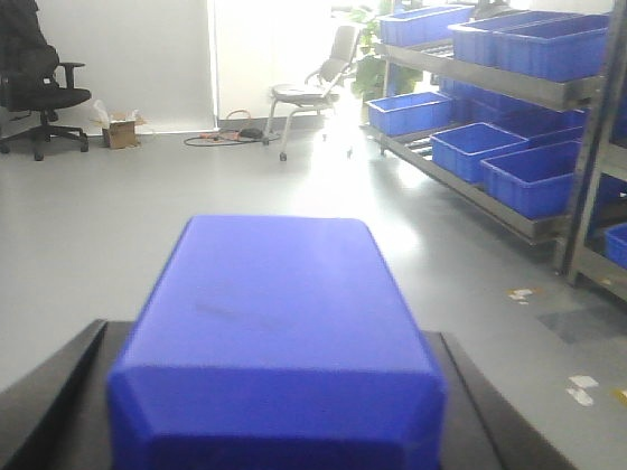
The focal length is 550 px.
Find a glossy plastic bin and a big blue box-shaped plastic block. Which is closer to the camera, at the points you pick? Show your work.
Glossy plastic bin: at (451, 146), depth ≈ 267.5 cm
Big blue box-shaped plastic block: at (277, 377), depth ≈ 7.2 cm
Comparison: 7.2 < 267.5
Closer to the camera: big blue box-shaped plastic block
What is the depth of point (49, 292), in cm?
219.8
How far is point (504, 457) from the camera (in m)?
0.075
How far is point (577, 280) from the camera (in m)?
2.175
